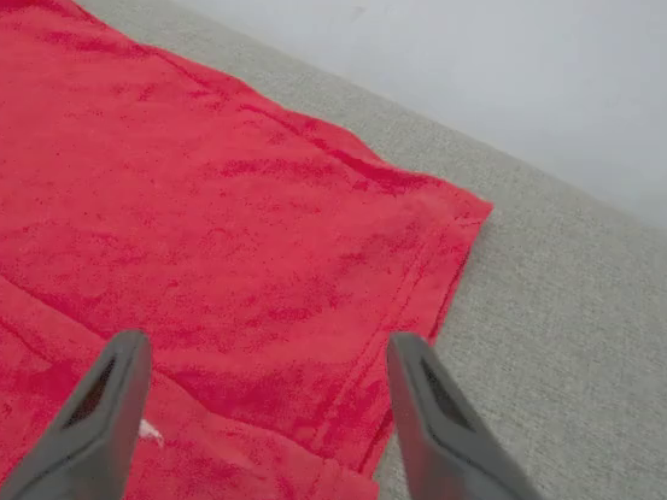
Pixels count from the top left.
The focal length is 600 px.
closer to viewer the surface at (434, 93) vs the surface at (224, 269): surface at (224, 269)
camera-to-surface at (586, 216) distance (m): 0.32
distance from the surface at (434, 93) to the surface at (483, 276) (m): 0.22
